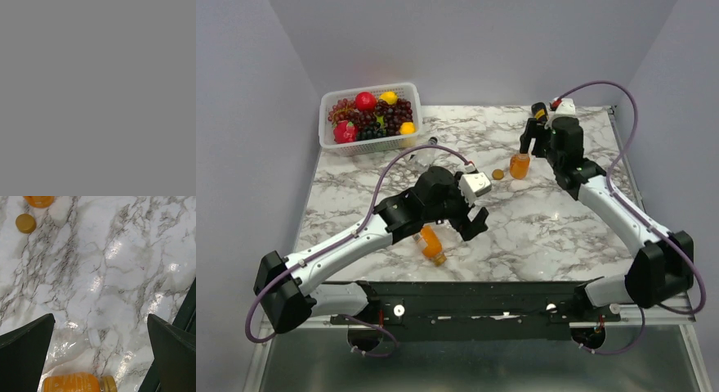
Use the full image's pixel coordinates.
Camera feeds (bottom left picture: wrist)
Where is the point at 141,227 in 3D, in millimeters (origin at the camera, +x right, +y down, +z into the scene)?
(96, -147, 367)

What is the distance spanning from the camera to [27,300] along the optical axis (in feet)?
1.11

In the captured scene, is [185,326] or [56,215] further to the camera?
[56,215]

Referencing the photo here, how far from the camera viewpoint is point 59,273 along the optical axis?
0.35 m

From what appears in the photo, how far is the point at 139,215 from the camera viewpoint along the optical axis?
1.221ft

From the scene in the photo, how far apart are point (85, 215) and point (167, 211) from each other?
0.19m

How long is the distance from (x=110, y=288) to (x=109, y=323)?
2.76 inches

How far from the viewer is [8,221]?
37.0 cm

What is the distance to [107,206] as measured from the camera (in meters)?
0.38

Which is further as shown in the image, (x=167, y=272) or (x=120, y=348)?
(x=167, y=272)

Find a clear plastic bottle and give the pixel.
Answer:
(69, 348)

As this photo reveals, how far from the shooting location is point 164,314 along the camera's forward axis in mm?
334

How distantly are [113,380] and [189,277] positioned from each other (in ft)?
0.85

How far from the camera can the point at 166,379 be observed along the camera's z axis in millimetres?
100

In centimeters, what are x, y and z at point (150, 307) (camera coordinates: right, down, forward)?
(10.7, 2.9, 33.7)

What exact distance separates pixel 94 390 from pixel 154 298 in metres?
0.20

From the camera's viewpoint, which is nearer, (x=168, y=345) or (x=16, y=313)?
(x=168, y=345)

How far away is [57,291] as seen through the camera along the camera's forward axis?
343 mm
